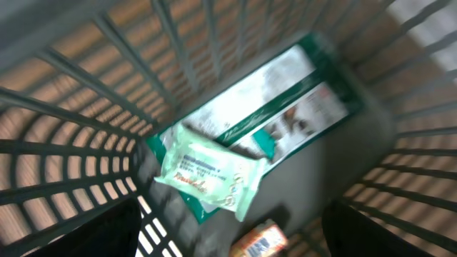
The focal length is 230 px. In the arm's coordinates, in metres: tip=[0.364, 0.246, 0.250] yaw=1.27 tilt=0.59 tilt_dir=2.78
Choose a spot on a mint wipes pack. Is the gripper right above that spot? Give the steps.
Mint wipes pack: pixel (207, 171)
Where the gripper would land: (222, 175)
Offset right in the picture ≈ -0.019 m
Offset up in the picture ≈ 0.005 m
Picture right, in the arm's axes = (cos(yaw), sin(yaw)) = (cos(1.27), sin(1.27)) = (0.296, 0.955)
Picture up, in the arm's axes = (-sin(yaw), cos(yaw)) = (-0.955, 0.296)
Move = offset right * picture right + offset up * picture up = -0.019 * (0.296, 0.955) + 0.005 * (-0.955, 0.296) = (-0.010, -0.017) m
New position = tip + move = (0.364, 0.246) + (-0.010, -0.017) = (0.354, 0.229) m
Length of the move = sqrt((-0.010)^2 + (-0.017)^2) = 0.01972 m
Lined up (within 0.02 m)? 0.01972 < 0.02, so yes
